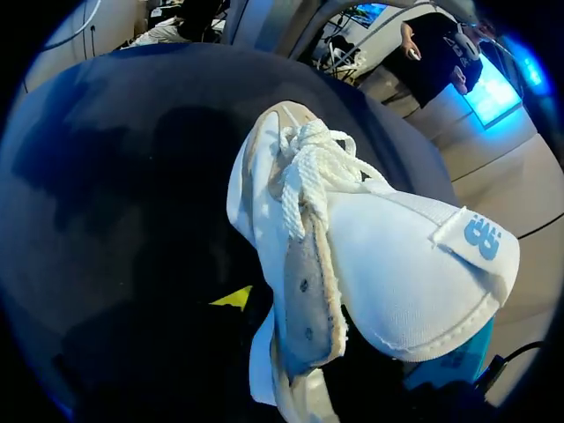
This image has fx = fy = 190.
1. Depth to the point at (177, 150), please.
6.2 in
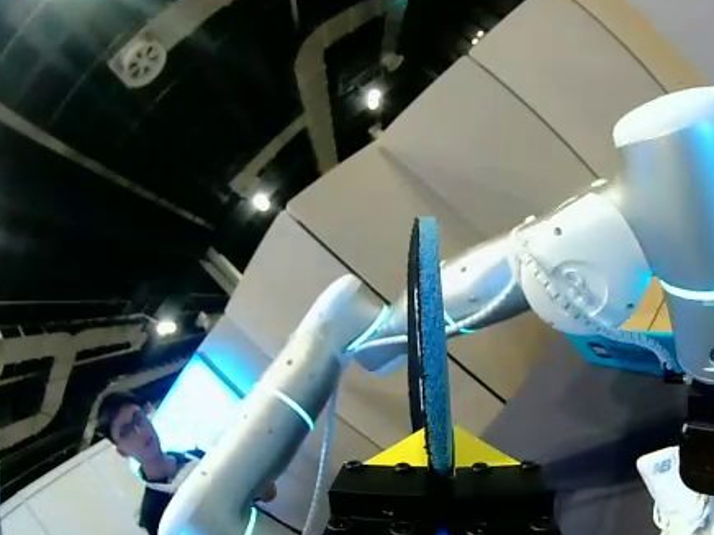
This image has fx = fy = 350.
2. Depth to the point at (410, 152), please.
77.8 in
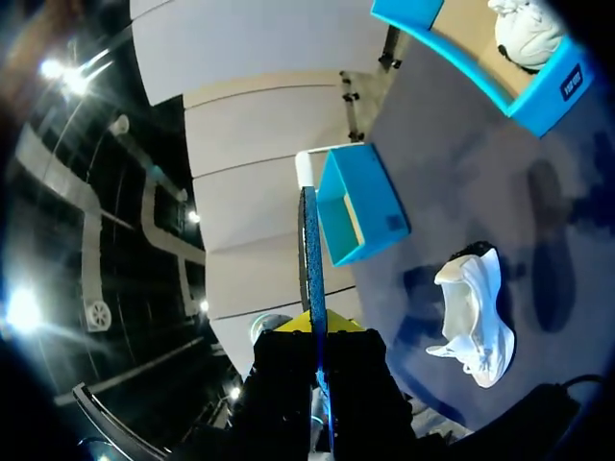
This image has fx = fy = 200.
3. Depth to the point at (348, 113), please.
79.2 in
